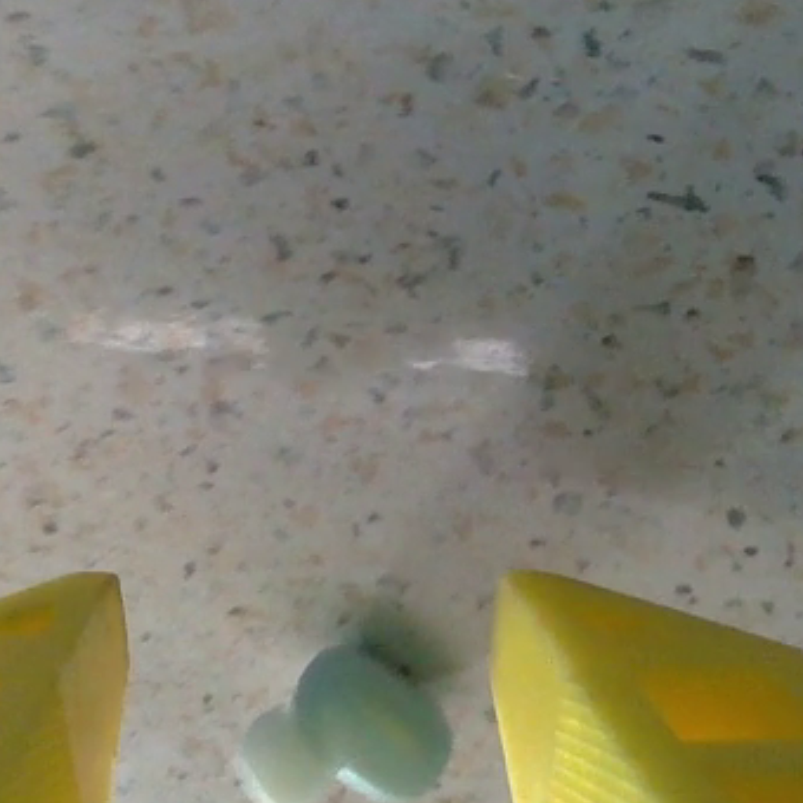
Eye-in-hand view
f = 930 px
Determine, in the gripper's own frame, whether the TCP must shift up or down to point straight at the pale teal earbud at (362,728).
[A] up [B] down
B
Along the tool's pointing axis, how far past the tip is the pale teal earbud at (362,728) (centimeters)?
0.8 cm.
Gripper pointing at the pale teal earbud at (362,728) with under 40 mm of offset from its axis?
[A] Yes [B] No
A
